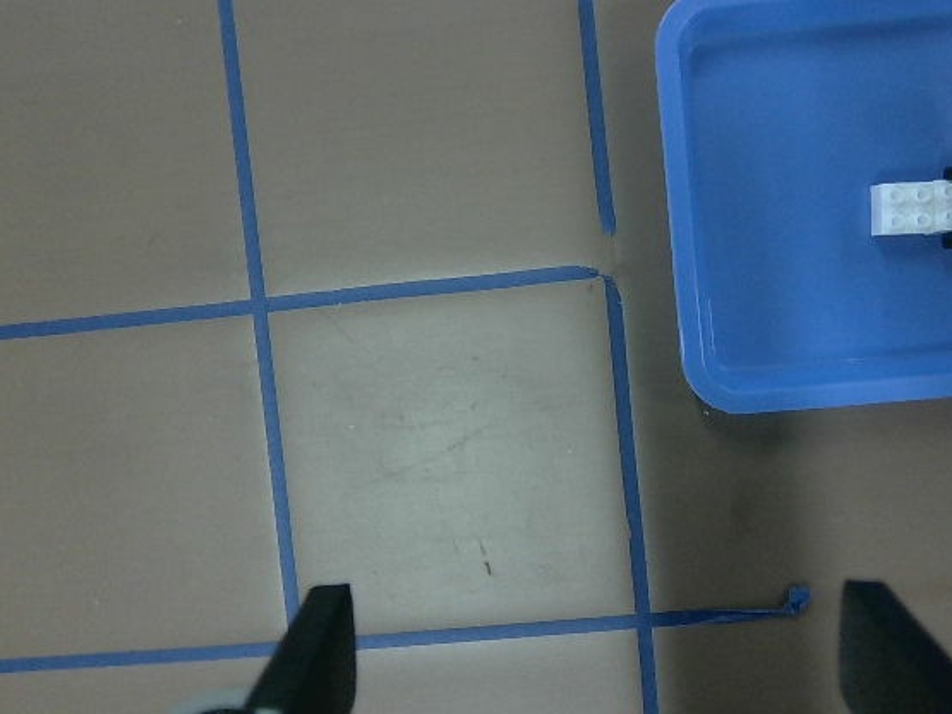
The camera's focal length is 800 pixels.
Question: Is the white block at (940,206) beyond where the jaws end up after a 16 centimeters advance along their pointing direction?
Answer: yes

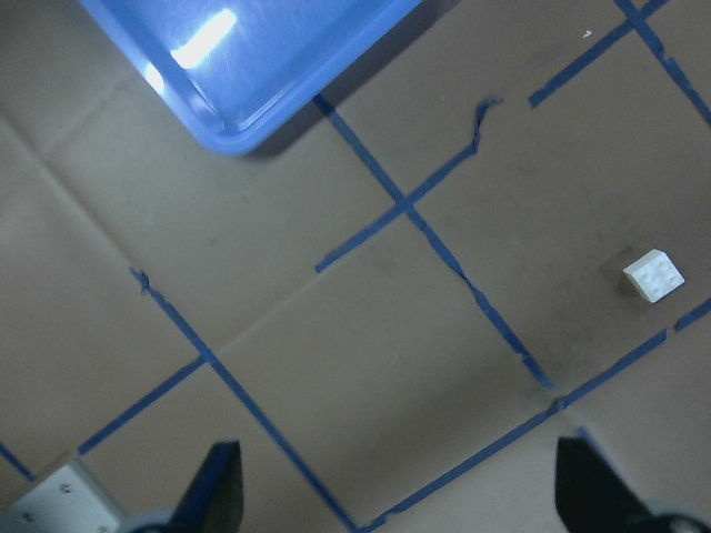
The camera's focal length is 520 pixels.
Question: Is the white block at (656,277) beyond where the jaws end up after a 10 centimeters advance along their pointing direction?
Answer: yes

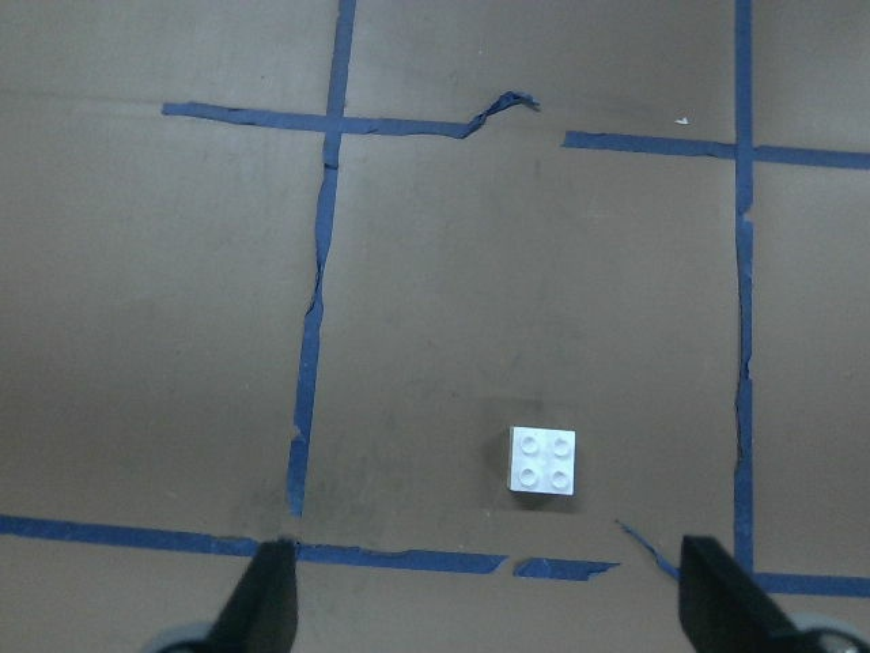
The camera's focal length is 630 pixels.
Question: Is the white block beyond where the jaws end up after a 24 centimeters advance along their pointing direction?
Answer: no

